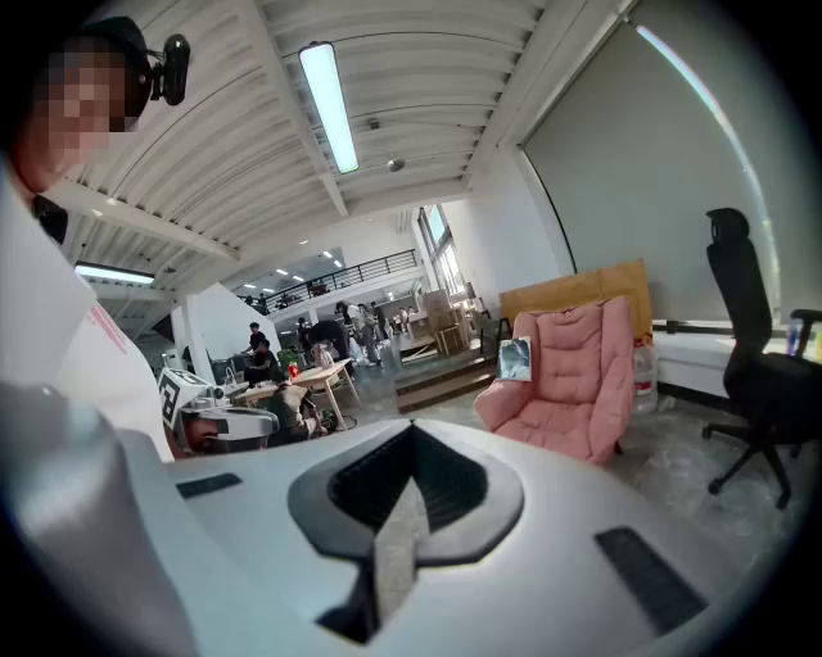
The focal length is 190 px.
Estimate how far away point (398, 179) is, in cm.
226.1
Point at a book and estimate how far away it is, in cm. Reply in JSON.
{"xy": [518, 361], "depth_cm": 93.2}
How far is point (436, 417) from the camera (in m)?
1.837
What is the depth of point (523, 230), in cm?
191.5
